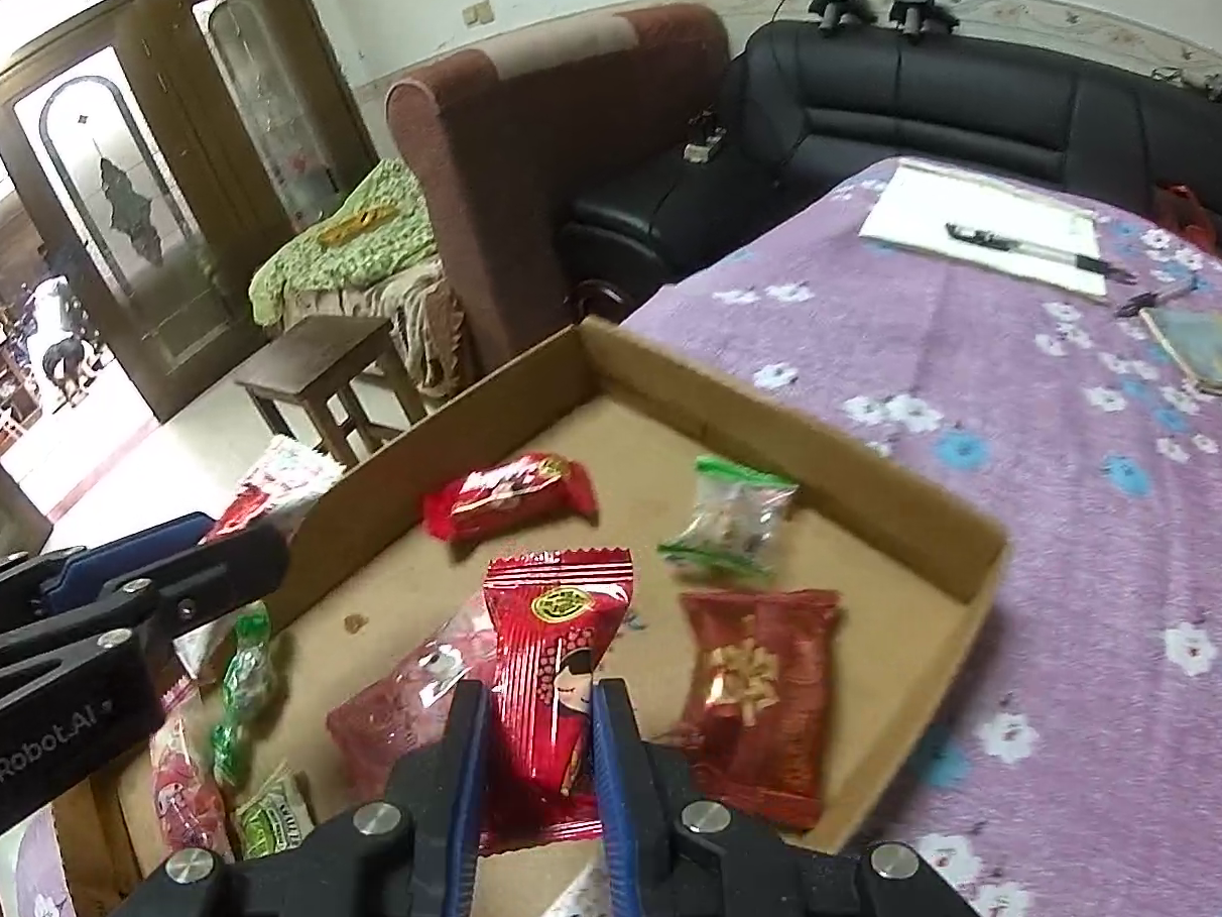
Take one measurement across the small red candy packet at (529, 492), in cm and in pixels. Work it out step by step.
True span: about 6.8 cm
Endpoints: (423, 509), (590, 483)
Span in pixels = sqrt((590 - 423)^2 + (509 - 483)^2) = 169 px
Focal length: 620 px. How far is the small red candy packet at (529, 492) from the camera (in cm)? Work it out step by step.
Depth = focal length * true span / span in pixels = 620 * 6.8 / 169 = 24.9 cm
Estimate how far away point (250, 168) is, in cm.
233.0
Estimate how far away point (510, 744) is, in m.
0.109
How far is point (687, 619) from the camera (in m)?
0.200
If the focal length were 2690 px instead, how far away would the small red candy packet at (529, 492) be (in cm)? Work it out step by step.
Depth = focal length * true span / span in pixels = 2690 * 6.8 / 169 = 108.2 cm
